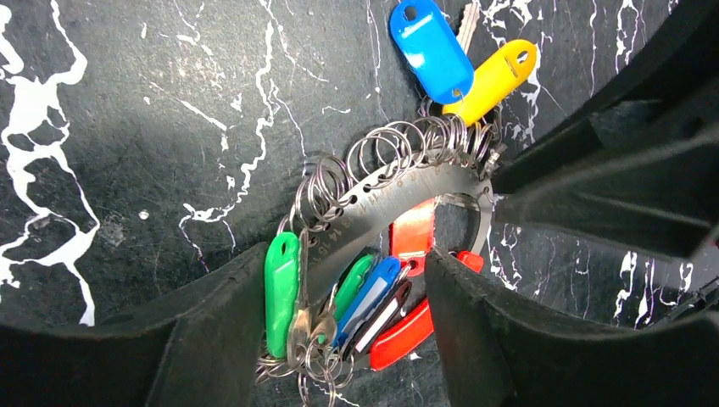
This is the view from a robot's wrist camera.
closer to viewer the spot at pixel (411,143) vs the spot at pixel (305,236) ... The spot at pixel (305,236).
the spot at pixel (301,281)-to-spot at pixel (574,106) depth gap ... 8.8 cm.
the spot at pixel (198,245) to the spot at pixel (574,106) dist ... 23.0 cm.
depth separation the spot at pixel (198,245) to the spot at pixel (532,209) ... 3.0 cm.
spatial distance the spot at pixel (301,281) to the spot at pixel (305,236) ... 1.7 cm.
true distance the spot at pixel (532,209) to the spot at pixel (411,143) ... 6.3 cm.
